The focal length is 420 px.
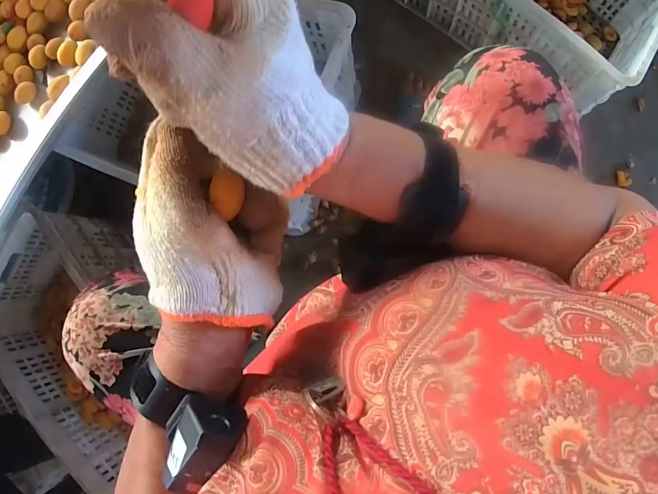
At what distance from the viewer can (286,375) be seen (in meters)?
0.243

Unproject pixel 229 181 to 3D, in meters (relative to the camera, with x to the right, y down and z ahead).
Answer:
(-0.053, -0.034, 0.215)

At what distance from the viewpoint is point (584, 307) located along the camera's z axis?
0.521ft

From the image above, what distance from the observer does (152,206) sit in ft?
0.643

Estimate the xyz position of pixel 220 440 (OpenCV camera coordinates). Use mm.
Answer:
(-55, 100, 193)

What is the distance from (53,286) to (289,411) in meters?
0.935

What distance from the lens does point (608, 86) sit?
1.773 feet

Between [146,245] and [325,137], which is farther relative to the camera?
[146,245]

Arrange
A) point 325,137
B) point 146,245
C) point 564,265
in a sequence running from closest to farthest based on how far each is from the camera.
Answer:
point 325,137 < point 146,245 < point 564,265

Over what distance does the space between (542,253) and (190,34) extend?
0.215 meters

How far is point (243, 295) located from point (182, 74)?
0.116 m

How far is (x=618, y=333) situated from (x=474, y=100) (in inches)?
10.19

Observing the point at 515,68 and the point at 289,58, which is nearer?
the point at 289,58

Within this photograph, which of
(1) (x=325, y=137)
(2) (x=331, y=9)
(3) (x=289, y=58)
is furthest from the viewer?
(2) (x=331, y=9)

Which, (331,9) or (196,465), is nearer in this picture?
(196,465)

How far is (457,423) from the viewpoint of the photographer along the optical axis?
15.0 centimetres

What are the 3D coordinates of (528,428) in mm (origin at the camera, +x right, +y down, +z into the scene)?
(74, 70, 133)

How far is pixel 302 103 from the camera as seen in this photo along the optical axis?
163 mm

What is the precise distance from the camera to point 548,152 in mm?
321

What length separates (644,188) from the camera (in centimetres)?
75.3

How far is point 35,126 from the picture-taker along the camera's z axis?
487 millimetres

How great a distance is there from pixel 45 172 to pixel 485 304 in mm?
931

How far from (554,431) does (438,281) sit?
100 mm
